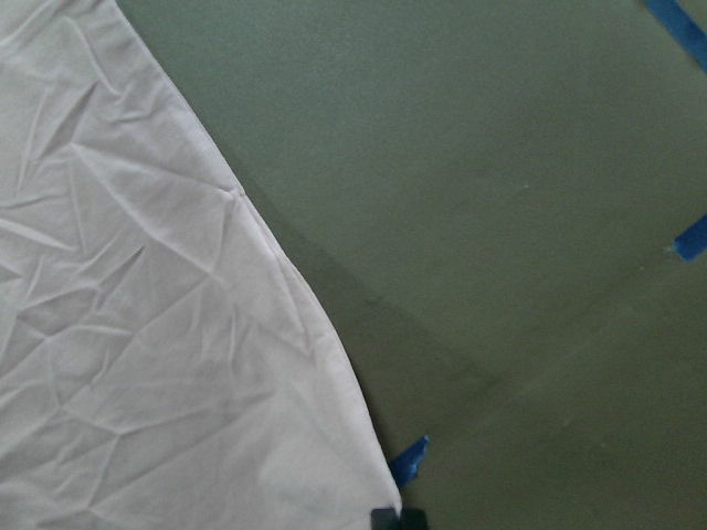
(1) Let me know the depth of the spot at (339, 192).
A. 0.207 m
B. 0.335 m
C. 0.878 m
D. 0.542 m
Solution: A.
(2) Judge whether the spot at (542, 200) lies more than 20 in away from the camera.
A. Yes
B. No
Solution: B.
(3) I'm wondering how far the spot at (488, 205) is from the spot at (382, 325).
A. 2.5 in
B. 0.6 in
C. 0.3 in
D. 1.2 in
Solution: A.
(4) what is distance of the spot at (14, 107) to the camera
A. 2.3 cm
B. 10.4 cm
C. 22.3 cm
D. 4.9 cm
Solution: C.
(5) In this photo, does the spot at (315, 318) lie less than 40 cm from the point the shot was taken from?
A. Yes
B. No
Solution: A.
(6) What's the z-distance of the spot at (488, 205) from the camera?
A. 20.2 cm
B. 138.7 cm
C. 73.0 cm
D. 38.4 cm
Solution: A.
